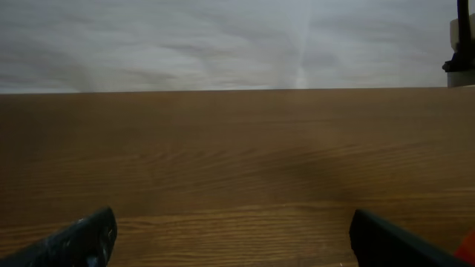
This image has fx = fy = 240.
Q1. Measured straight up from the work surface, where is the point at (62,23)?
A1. 15.7 cm

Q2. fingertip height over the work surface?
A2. 16.2 cm

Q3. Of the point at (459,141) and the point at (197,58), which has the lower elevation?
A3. the point at (459,141)

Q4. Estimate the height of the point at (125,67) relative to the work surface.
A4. 6.0 cm

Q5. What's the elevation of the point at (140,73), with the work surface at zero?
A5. 4.6 cm

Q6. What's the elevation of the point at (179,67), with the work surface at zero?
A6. 5.8 cm

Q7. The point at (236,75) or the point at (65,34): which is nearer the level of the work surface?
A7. the point at (236,75)

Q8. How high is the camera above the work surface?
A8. 24.4 cm

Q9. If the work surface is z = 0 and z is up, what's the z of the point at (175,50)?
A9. 9.7 cm

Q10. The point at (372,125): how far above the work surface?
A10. 0.0 cm

